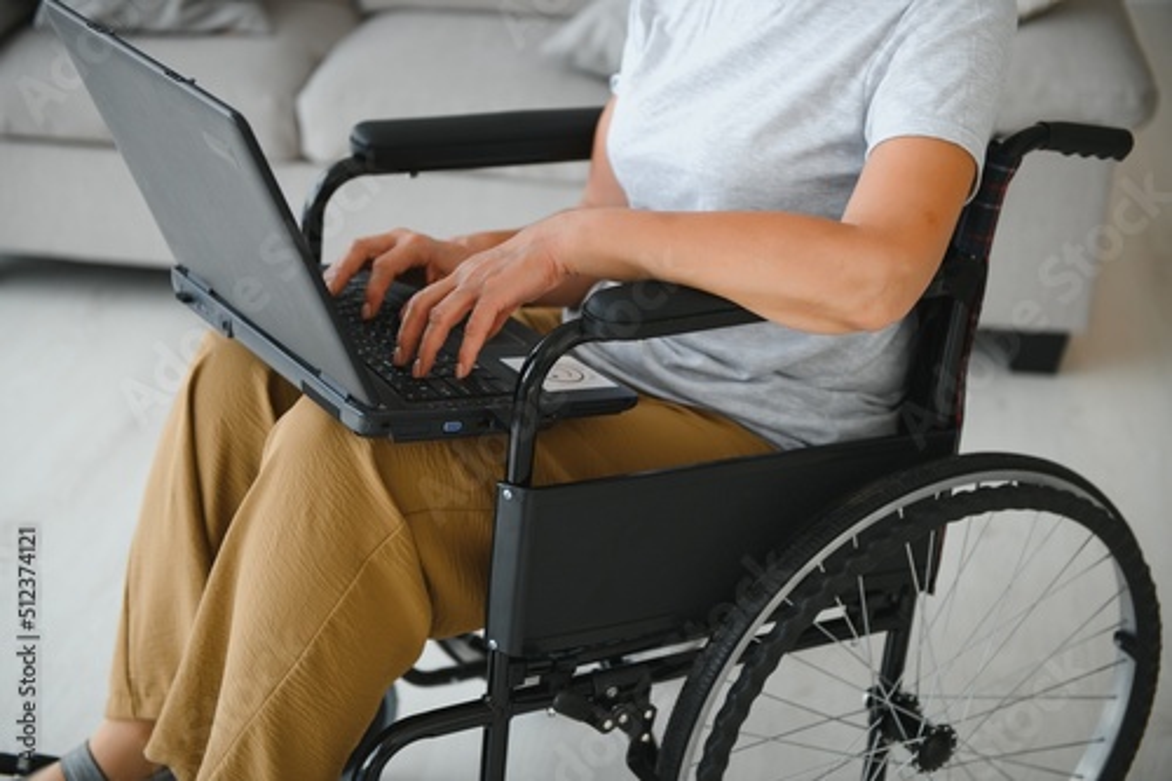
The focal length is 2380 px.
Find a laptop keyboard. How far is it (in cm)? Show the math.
Pixel: (399, 376)
Edge pixels: (336, 301), (507, 395)
Size in pixels = √((507 − 336)² + (395 − 301)²) = 195 px
True size ≈ 19.9 cm
Depth = focal length × true size / size in pixels = 2380 × 19.9 / 195 = 242.9 cm
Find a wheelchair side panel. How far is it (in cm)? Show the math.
Pixel: (662, 540)
Edge pixels: (488, 610), (952, 437)
Size in pixels = √((952 − 488)² + (610 − 437)²) = 495 px
True size ≈ 49.3 cm
Depth = focal length × true size / size in pixels = 2380 × 49.3 / 495 = 237.0 cm
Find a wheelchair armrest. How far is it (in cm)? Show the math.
Pixel: (451, 151)
Edge pixels: (310, 191), (601, 113)
Size in pixels = √((601 − 310)² + (191 − 113)²) = 301 px
True size ≈ 34.3 cm
Depth = focal length × true size / size in pixels = 2380 × 34.3 / 301 = 271.2 cm
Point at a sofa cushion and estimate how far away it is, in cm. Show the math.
Pixel: (434, 73)
Edge pixels: (301, 94), (601, 80)
Size in pixels = √((601 − 301)² + (94 − 80)²) = 300 px
True size ≈ 51.1 cm
Depth = focal length × true size / size in pixels = 2380 × 51.1 / 300 = 405.4 cm
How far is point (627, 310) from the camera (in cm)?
223.1
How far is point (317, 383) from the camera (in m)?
2.349
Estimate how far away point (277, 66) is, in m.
4.088
